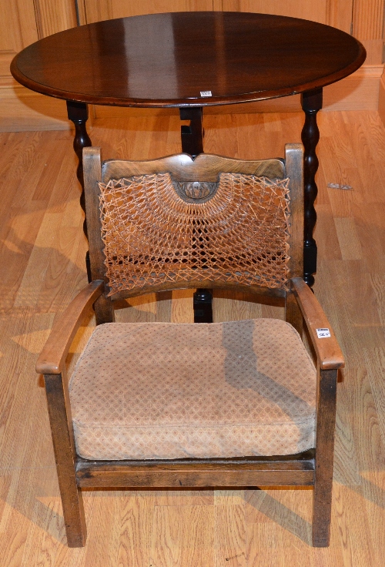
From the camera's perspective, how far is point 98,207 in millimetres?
1848

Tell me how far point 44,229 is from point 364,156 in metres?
1.56

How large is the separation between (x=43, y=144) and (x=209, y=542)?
2709mm

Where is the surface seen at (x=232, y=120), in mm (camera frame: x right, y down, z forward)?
(219, -884, 4238)

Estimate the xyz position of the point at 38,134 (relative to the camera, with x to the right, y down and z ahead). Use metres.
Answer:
(-0.83, -0.80, 4.21)

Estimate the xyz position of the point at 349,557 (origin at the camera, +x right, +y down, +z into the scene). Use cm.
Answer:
(36, 63, 181)

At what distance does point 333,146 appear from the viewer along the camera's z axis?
383 centimetres

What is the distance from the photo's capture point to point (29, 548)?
188cm

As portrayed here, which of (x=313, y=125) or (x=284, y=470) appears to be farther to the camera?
(x=313, y=125)

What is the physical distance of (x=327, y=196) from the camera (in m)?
3.39

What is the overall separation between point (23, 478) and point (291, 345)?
0.82 meters

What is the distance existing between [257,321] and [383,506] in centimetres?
56

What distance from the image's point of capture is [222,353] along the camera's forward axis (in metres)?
1.81

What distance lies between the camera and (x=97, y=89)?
2.20 metres

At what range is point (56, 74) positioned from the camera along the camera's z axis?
2344mm

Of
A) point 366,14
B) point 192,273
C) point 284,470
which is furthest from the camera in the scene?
point 366,14

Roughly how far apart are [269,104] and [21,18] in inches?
54.3

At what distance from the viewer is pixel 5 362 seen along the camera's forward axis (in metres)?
2.50

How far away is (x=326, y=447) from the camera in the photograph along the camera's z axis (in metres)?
1.66

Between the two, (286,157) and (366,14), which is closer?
(286,157)

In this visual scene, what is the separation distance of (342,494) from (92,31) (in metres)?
1.75

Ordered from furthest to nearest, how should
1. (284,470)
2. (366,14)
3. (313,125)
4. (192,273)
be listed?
(366,14), (313,125), (192,273), (284,470)
